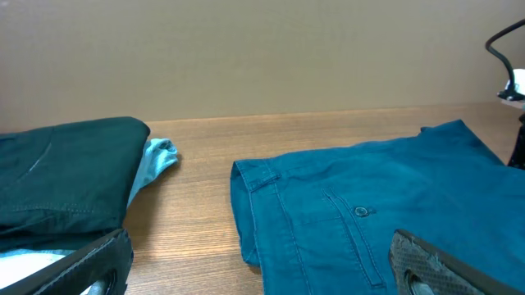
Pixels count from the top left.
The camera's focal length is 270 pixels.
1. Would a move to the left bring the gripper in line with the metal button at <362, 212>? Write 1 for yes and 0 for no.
0
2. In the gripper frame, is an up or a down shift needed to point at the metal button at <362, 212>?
Shift down.
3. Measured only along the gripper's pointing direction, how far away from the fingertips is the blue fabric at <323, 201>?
Close to 17.6 cm.
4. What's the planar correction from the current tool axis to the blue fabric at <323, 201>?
Go 7.0 cm to the right and 11.6 cm down.
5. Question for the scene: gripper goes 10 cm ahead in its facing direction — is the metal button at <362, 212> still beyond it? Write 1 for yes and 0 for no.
1
